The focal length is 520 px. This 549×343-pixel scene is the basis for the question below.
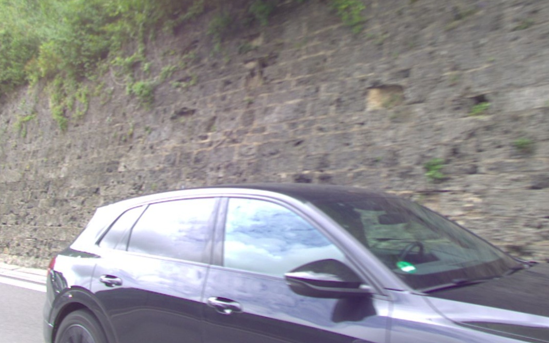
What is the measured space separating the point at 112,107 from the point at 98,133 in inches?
25.6

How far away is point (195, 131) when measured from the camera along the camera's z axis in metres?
9.05

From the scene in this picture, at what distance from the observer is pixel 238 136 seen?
8354mm

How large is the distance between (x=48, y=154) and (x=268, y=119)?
7.24m

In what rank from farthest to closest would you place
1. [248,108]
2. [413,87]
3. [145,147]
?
[145,147] > [248,108] > [413,87]

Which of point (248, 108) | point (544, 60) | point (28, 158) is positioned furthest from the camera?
point (28, 158)

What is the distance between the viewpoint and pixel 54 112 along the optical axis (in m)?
12.8

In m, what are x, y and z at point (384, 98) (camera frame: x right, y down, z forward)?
(1.44, -0.91, 6.85)

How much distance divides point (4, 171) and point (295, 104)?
33.7 feet

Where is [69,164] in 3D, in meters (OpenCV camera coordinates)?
(-4.75, -0.16, 11.78)

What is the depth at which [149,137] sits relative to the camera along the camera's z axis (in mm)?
9950

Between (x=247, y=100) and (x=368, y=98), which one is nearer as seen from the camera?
(x=368, y=98)

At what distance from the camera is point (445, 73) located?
6.29m

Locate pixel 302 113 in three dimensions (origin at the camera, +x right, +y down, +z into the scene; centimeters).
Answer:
(39, -81, 753)

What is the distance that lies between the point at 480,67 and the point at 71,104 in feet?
31.8

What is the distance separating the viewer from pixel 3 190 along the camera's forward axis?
13.9 meters

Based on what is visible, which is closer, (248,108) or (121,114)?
(248,108)

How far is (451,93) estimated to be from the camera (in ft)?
20.2

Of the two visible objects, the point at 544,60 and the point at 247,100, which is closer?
the point at 544,60

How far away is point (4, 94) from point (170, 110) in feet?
29.2

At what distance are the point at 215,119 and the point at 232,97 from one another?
50 centimetres

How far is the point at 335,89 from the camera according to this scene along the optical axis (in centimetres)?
732

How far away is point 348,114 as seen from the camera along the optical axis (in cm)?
704
